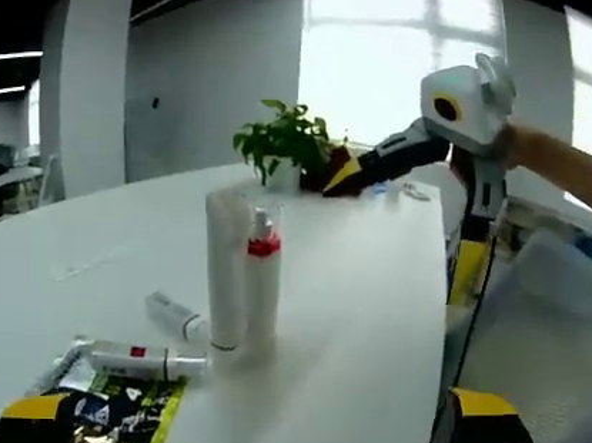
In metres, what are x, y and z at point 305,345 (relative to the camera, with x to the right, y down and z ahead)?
(0.014, 0.147, 0.339)

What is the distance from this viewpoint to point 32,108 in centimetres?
360.4

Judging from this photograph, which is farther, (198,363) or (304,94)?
(304,94)

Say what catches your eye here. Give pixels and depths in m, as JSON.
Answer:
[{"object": "tall white tube", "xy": [224, 271], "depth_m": 0.245}, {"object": "potted plant", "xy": [280, 148], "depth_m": 1.046}, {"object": "red-collared pump bottle", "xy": [261, 278], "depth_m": 0.294}]

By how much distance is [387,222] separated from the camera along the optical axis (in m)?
0.882

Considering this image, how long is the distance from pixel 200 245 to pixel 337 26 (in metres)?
2.504

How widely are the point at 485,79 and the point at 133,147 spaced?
3824 mm

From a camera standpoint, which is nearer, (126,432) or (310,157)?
(126,432)

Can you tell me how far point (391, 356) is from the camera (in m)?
0.330

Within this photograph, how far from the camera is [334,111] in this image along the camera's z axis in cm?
247.7

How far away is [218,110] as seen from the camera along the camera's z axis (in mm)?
2797

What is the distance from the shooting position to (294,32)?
2.377 m

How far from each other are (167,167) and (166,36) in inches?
63.55

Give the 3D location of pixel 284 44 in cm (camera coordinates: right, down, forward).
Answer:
(-5.5, -163.3, 243.8)

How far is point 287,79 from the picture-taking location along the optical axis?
251.9cm

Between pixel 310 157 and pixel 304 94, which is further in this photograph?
pixel 304 94

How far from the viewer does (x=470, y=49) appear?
73.82 inches

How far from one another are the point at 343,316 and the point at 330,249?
0.240 meters
